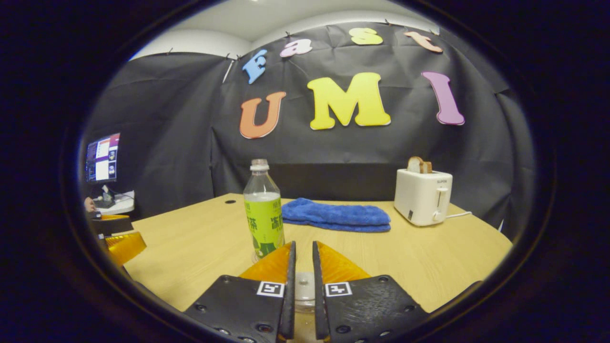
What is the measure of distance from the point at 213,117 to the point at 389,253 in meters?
1.241

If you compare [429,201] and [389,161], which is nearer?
[429,201]

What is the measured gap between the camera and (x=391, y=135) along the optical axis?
0.525 m

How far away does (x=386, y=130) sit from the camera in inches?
21.01

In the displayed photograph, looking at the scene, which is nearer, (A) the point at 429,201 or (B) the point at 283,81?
(A) the point at 429,201

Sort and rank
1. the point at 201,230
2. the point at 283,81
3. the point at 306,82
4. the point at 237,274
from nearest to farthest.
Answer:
the point at 237,274 < the point at 201,230 < the point at 306,82 < the point at 283,81

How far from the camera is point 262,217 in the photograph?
0.208 m

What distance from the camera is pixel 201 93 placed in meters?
0.759

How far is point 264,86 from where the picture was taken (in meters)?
0.771

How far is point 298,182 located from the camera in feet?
2.274

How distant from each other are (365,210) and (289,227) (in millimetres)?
236

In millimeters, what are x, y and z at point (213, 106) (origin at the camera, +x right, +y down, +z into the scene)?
(-692, -573, 859)

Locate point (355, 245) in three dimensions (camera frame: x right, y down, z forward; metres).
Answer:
(0.109, 0.180, 0.296)

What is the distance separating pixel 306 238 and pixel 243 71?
1312 millimetres

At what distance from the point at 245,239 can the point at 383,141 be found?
610 millimetres

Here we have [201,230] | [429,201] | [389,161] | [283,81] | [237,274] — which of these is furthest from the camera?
[283,81]

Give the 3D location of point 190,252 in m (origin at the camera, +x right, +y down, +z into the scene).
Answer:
(-0.263, 0.198, 0.221)

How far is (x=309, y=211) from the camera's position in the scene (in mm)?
459

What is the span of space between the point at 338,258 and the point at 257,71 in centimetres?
120.7

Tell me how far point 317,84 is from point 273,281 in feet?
2.691

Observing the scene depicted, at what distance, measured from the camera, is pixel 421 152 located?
0.477m

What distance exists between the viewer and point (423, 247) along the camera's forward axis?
0.745 feet

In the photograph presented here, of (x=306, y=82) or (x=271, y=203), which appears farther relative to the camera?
(x=306, y=82)
